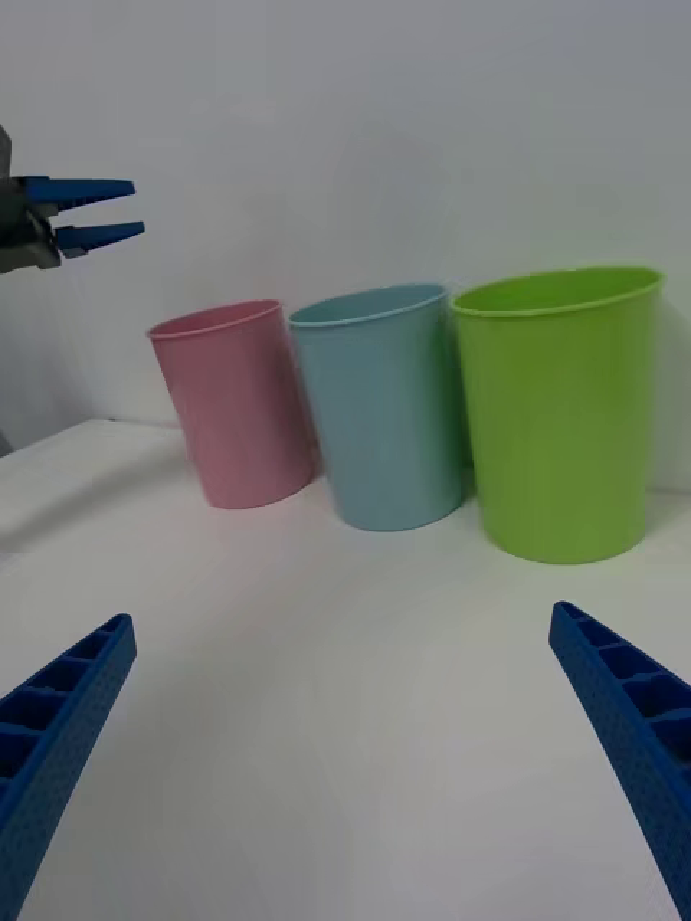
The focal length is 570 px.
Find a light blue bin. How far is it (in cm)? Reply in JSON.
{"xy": [380, 405], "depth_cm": 50.6}
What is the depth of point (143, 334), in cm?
92.0
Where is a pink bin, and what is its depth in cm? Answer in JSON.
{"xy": [238, 405], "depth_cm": 62.7}
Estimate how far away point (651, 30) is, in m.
0.379
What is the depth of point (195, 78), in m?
0.617
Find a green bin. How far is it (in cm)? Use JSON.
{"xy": [563, 410], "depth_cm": 40.8}
